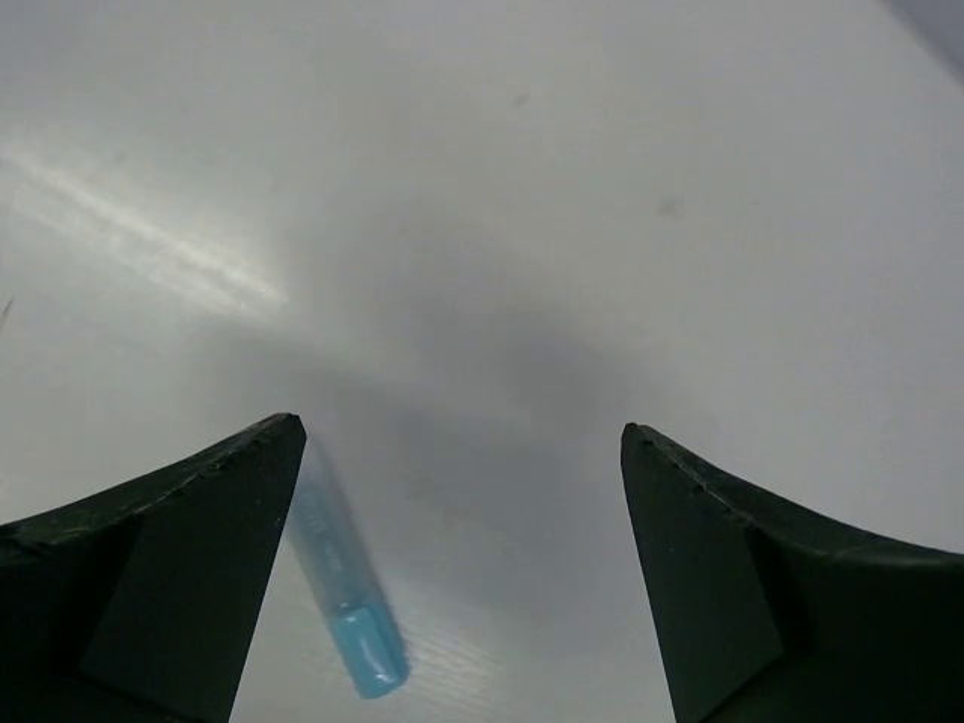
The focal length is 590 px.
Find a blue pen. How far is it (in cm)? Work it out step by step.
Location: (329, 550)
Edge pixels: (309, 581), (366, 558)
Span in the image = sqrt((366 - 309)^2 + (581 - 558)^2) = 61 px
Physical span ≈ 2.4 cm
Distance = focal length * physical span / span in the image = 590 * 2.4 / 61 = 23.2 cm
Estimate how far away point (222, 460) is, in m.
0.110
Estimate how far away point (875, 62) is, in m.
0.300
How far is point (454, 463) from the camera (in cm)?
25.8
